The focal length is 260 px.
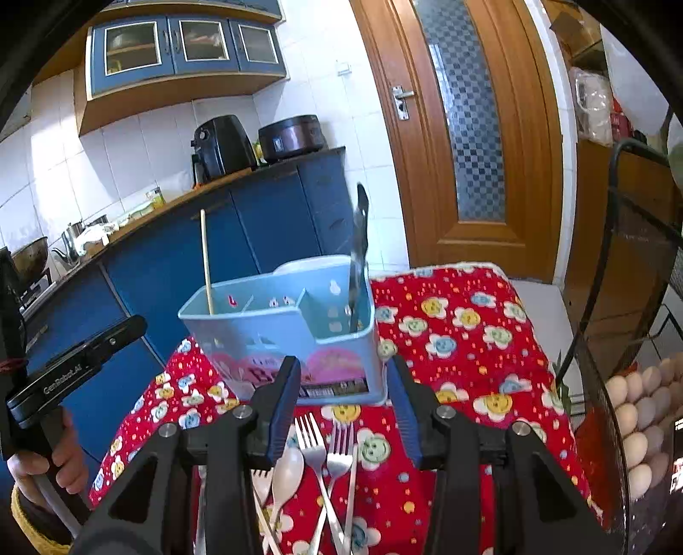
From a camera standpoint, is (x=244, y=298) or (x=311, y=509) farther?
(x=244, y=298)

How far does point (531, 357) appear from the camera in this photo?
0.788 feet

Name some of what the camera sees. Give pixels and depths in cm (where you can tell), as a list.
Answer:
- single wooden chopstick [205,264]
- white plastic spoon [287,468]: 20.3 cm
- table [491,363]: 25.3 cm
- light blue plastic caddy [282,337]: 20.9 cm
- metal utensil [359,256]: 21.6 cm

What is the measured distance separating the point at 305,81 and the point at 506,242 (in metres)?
1.394

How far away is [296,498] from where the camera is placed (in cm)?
17.9

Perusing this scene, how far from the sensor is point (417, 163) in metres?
1.129

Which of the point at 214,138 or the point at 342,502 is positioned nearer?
the point at 342,502

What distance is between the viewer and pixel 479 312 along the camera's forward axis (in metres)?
0.324

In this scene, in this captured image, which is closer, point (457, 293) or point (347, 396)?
point (347, 396)

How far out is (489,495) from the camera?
0.446 feet

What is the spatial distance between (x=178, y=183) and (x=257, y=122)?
0.712m

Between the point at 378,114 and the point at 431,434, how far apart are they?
139.3 cm

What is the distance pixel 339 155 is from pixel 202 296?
1276 mm

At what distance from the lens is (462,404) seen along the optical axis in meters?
0.212

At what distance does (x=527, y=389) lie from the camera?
201 mm

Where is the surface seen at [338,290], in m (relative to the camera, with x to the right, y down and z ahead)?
(-0.004, -0.006, 0.251)

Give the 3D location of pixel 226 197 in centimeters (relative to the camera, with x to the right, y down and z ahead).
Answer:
(-36.8, -31.3, 73.2)

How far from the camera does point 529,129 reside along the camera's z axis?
0.766m
